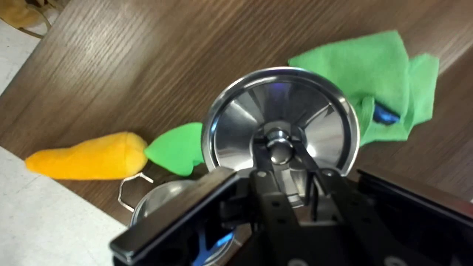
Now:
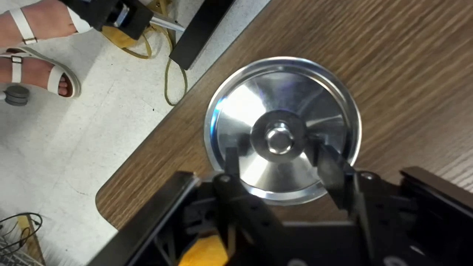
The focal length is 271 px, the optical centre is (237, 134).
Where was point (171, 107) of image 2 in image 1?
hidden
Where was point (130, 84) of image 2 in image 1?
hidden
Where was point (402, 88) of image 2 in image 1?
[216, 11]
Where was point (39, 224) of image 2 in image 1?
out of view
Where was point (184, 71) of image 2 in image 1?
hidden
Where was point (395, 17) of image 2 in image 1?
out of view
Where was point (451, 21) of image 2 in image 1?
out of view
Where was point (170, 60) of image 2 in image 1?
hidden
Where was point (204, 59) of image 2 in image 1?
hidden
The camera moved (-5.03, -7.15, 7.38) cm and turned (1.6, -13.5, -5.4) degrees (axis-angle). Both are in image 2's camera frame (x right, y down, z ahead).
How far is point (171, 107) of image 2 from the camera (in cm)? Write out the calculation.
Match in image 1: hidden, so can't triangulate
Depth ≈ 92.2 cm
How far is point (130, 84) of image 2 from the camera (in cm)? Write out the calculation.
Match in image 1: hidden, so can't triangulate
Depth ≈ 92.2 cm
